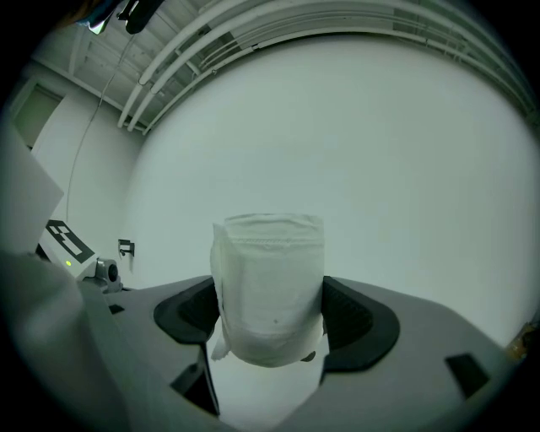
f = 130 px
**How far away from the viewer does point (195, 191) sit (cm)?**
41.3

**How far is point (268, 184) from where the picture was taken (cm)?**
30.5

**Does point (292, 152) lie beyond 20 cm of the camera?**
yes

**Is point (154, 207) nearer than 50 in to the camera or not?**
yes

